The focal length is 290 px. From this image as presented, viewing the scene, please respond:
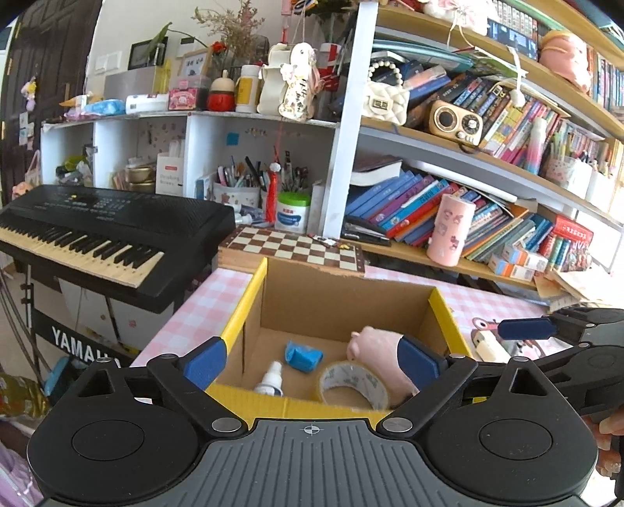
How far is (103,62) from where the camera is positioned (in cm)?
75.9

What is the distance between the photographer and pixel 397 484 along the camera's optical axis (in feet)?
0.135

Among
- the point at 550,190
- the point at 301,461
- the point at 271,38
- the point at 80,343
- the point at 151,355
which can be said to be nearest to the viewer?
the point at 301,461

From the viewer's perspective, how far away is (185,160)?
0.696m

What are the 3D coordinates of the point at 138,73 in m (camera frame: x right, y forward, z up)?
(-0.637, 0.736, 0.711)

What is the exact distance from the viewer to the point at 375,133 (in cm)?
67.1

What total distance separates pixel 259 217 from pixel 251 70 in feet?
1.303

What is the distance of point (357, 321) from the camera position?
15.80 inches

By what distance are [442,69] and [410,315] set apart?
0.577 meters

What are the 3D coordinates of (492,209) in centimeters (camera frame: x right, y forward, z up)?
(47.7, 66.0, 15.9)

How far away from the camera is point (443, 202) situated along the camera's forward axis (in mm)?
630

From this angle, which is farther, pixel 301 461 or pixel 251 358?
pixel 251 358

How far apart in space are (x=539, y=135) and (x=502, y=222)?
272mm

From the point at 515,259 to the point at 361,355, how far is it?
1.982 ft

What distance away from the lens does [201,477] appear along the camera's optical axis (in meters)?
0.042

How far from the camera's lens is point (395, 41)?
1.558ft

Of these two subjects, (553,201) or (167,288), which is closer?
(167,288)

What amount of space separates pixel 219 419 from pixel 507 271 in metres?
0.830

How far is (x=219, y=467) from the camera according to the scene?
0.148 ft

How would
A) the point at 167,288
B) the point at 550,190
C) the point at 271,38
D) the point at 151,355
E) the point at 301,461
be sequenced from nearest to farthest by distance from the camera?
the point at 301,461, the point at 151,355, the point at 167,288, the point at 550,190, the point at 271,38

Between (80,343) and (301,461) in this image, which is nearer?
(301,461)

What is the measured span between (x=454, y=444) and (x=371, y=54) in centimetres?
67.2

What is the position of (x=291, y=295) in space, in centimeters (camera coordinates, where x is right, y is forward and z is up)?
(-3.0, 39.4, -3.7)
